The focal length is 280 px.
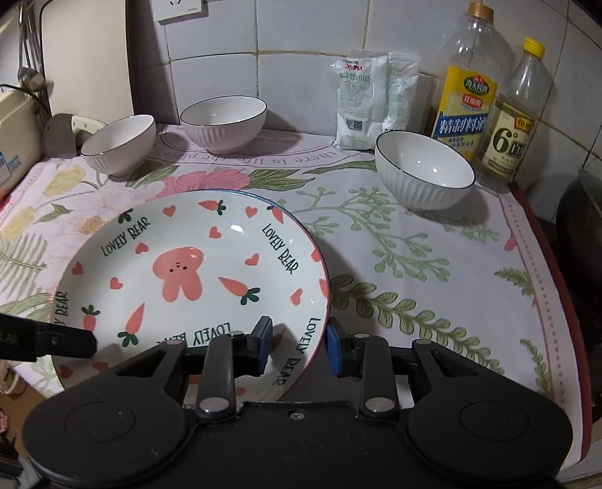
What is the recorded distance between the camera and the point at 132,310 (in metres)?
0.167

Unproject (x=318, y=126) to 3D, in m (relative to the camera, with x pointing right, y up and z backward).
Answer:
(0.034, 0.210, -0.400)

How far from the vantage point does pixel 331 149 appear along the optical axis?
0.370 metres

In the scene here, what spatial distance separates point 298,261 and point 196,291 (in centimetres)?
7.2

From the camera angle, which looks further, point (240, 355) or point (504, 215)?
point (504, 215)

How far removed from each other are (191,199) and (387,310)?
183mm

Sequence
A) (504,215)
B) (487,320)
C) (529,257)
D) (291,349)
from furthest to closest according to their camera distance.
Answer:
(504,215)
(529,257)
(487,320)
(291,349)

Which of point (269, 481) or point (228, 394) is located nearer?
point (269, 481)

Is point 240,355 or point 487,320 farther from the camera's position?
point 487,320

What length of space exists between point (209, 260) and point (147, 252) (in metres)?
0.052

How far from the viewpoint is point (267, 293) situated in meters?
0.177

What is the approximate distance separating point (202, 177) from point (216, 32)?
23.3 centimetres

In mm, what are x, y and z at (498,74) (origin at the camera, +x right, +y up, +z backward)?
(262, 242, -229)

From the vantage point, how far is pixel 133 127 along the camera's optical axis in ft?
1.129

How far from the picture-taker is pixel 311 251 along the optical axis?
17.2cm

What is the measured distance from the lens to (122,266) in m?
0.184

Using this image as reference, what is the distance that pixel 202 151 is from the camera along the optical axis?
0.368 metres

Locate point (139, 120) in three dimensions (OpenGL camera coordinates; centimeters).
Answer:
(-24.1, 21.5, -34.1)

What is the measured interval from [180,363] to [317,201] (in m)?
0.249

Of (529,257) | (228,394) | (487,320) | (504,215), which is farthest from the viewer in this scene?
(504,215)

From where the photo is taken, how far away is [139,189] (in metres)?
0.313

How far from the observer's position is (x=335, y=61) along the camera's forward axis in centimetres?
31.4

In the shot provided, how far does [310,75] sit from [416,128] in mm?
168
